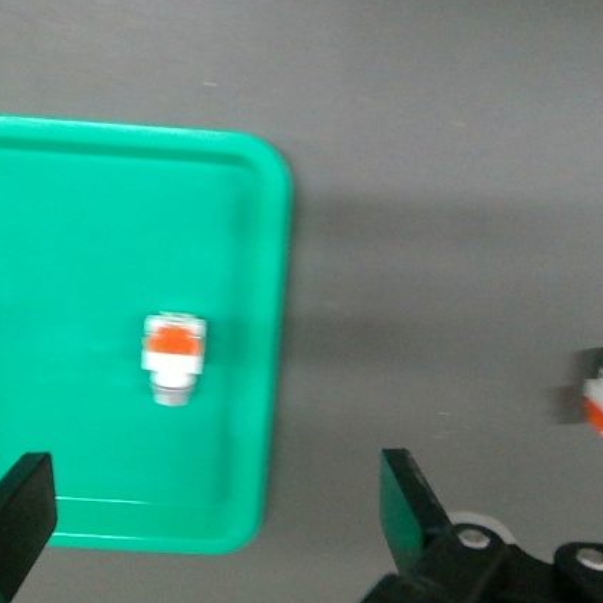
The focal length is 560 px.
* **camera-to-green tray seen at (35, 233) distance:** 392 millimeters
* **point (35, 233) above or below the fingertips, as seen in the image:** above
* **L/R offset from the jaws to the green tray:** left by 145 millimeters
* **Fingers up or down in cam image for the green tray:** up
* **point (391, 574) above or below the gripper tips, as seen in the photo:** below
